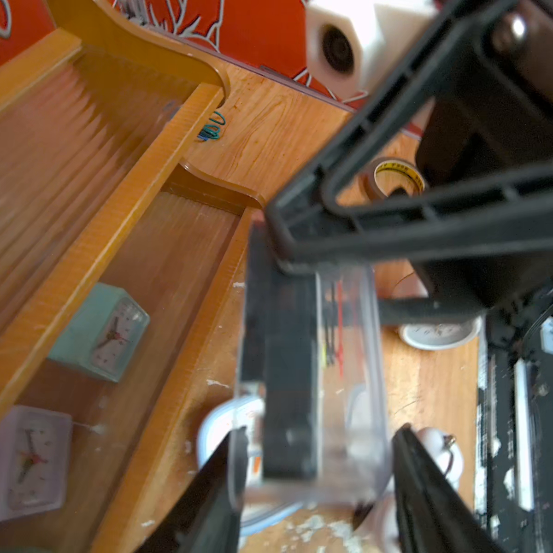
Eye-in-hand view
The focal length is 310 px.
Input: distance left right from fingers to the teal cube alarm clock at 96,342? A rough figure will do.
Output: 163 millimeters to the left
Input: Quick check: fingertips to the teal cube alarm clock at 96,342, along the approach axis, how far? A rough figure will do.
Output: About 120 millimeters
